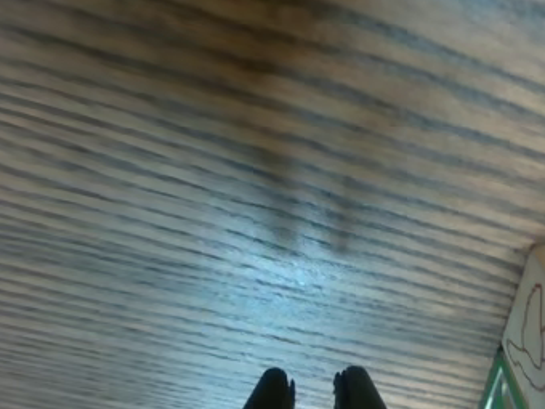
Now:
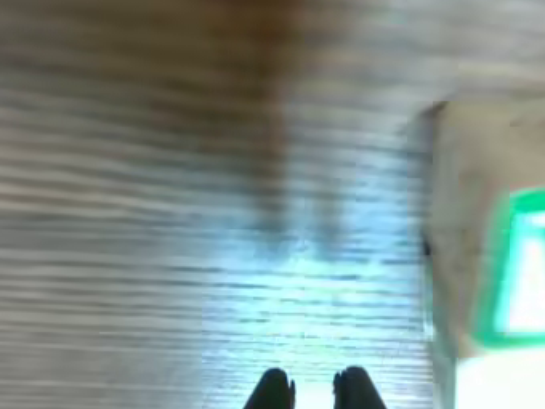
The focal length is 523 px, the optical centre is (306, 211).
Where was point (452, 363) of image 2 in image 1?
out of view
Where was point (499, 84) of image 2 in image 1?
out of view
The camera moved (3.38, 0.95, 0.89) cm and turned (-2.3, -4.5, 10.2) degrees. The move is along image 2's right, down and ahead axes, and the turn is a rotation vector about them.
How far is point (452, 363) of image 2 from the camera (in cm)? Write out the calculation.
In image 1: out of view, so can't triangulate
Depth ~ 8.9 cm
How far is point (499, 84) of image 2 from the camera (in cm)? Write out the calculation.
In image 1: out of view, so can't triangulate
Depth ~ 8.7 cm
